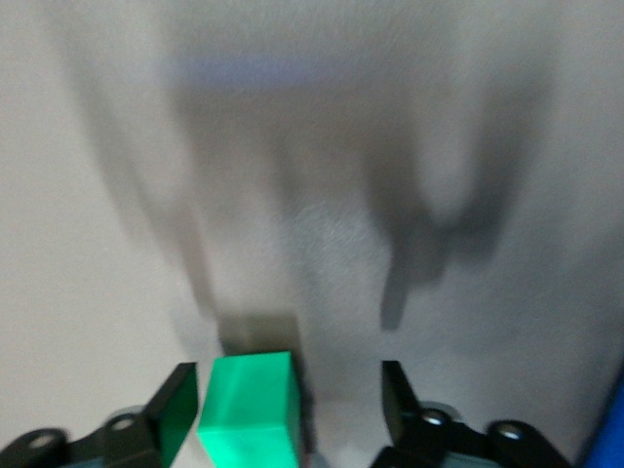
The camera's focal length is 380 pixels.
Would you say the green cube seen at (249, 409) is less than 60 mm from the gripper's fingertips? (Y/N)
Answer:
Y
